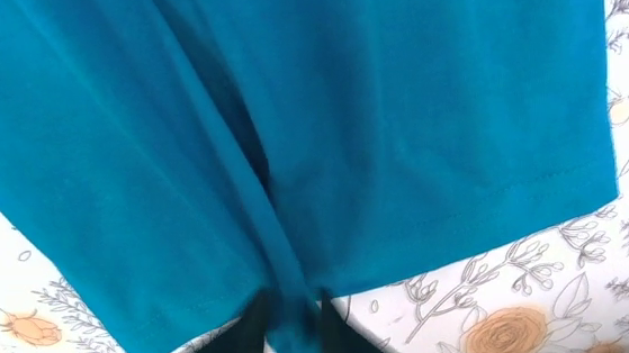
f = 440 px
- What is the lateral distance, with direction, from the gripper tips to the teal-blue cloth at (203, 132)? I need it in mm.
- Left: 26mm
- how far do the fingers have to go forward to get to the teal-blue cloth at (203, 132)
I need it in mm.
- Approx. 28mm
